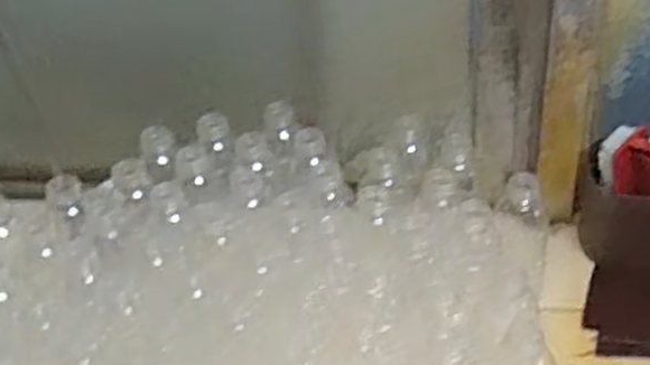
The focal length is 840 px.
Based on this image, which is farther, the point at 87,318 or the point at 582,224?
the point at 582,224

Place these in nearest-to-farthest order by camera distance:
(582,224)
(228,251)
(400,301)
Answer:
(400,301) → (228,251) → (582,224)

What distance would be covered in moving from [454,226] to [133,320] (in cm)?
29.8

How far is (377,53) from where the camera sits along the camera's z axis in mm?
941

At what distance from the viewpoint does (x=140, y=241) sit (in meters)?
0.786

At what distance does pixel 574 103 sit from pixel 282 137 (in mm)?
317

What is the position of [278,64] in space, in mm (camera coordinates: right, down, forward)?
(-50, -133, 964)

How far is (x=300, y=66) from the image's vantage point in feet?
3.149

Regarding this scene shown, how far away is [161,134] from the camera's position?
89.9 centimetres

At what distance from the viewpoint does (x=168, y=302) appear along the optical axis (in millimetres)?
724

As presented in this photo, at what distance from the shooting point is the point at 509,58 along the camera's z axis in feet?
2.946

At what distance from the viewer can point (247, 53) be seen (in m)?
0.972

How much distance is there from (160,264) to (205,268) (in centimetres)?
4.2

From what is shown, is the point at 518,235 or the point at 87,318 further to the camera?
the point at 518,235

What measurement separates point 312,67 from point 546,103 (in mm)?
266

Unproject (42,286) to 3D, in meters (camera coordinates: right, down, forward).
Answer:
(-0.242, 0.091, 0.753)

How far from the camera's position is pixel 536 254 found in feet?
2.707

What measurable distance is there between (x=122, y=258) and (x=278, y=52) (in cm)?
31.4

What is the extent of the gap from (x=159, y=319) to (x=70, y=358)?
0.074m

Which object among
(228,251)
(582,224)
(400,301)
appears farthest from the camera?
(582,224)

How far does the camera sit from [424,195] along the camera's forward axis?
0.813 metres

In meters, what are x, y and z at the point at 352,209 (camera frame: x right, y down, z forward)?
(0.028, 0.027, 0.809)

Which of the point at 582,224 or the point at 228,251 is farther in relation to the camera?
the point at 582,224
